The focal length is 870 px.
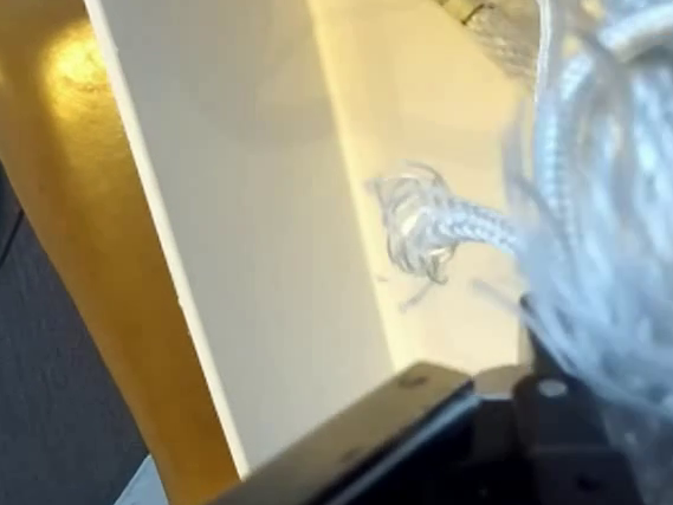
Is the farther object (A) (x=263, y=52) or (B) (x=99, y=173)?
(B) (x=99, y=173)

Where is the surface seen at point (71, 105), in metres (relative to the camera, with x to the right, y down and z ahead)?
(-0.147, -0.082, 0.512)

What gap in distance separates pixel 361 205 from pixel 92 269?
17.9cm

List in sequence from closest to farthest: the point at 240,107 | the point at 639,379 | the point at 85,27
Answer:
the point at 639,379
the point at 240,107
the point at 85,27

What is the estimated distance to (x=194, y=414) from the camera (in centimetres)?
58.2

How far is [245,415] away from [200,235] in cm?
8.6

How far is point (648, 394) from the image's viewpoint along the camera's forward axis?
13.1 centimetres

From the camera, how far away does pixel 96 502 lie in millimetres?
1724

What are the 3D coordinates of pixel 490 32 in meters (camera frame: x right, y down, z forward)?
(0.077, -0.109, 0.427)

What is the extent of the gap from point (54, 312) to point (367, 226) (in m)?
1.194

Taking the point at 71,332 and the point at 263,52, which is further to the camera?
the point at 71,332

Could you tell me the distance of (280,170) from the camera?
1.427ft

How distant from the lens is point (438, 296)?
49.9 centimetres

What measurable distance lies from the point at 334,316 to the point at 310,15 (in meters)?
0.159

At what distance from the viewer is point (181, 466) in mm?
600

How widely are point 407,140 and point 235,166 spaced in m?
0.109

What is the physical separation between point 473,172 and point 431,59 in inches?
2.51

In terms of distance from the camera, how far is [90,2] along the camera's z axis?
0.324 metres

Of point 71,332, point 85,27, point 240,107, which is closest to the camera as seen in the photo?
point 240,107

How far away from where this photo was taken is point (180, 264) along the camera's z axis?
36.4 centimetres

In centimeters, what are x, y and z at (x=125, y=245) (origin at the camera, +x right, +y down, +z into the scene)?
(-12.5, -0.4, 54.4)

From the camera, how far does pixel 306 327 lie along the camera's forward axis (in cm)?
45.3

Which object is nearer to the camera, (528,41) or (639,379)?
(639,379)
